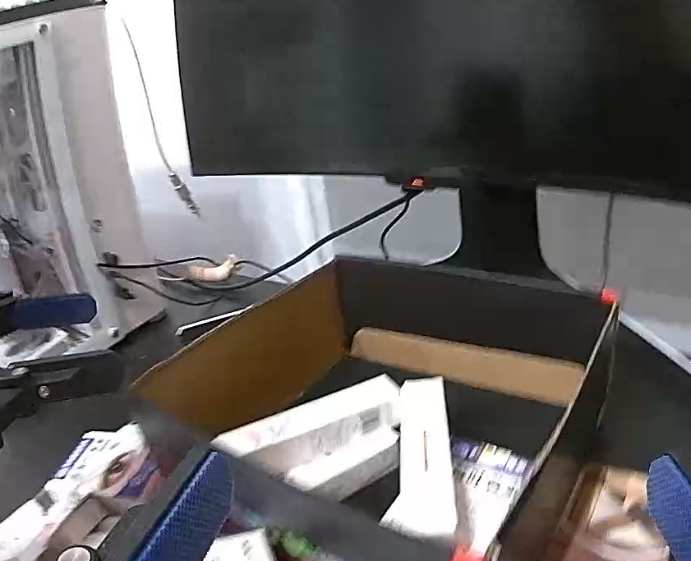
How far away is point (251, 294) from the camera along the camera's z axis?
2.238 ft

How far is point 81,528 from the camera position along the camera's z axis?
28.4cm

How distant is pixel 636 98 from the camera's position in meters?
0.268

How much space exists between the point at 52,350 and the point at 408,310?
44.3 centimetres

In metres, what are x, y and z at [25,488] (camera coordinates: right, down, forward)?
(-0.310, 0.182, 0.373)

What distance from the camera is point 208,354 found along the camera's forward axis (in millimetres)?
340

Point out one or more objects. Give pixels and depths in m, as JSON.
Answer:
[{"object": "slim white box", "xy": [426, 449], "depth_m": 0.270}, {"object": "white PC case", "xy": [22, 154], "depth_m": 0.526}]

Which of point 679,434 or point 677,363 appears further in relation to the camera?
point 677,363

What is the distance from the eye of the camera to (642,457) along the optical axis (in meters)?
0.293

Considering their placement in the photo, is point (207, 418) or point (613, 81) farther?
point (207, 418)

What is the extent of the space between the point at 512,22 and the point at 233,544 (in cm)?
36.3

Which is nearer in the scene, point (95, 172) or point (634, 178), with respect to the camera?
point (634, 178)

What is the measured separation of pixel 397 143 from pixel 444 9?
0.385ft

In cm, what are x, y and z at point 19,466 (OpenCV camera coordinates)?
(-33.7, 17.3, 40.3)

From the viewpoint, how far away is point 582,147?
30.6 centimetres

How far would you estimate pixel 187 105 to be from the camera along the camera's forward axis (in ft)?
1.809

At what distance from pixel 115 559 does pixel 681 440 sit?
37.0 centimetres

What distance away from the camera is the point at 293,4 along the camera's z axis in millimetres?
410
